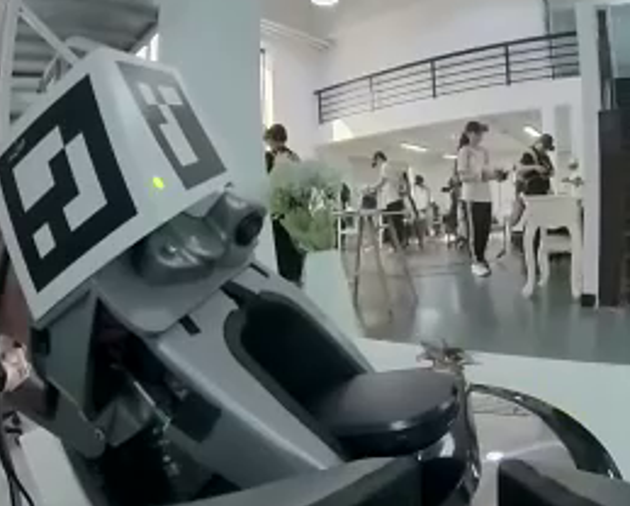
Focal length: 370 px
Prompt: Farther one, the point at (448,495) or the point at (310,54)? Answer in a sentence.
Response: Of the point at (448,495) and the point at (310,54), the one farther from the camera is the point at (310,54).

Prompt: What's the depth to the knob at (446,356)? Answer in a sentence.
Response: Relative to the camera, the knob at (446,356) sits at a depth of 45.4cm.

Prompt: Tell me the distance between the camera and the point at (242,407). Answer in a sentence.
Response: The point at (242,407) appears at a camera distance of 12.2cm.

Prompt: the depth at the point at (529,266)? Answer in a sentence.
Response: Looking through the camera, the point at (529,266) is about 240.4cm away.

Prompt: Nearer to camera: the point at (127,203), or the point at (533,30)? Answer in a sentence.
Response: The nearer to the camera, of the point at (127,203) and the point at (533,30), is the point at (127,203).

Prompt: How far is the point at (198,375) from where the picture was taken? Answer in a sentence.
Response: The distance between the camera and the point at (198,375) comes out to 12.4cm.

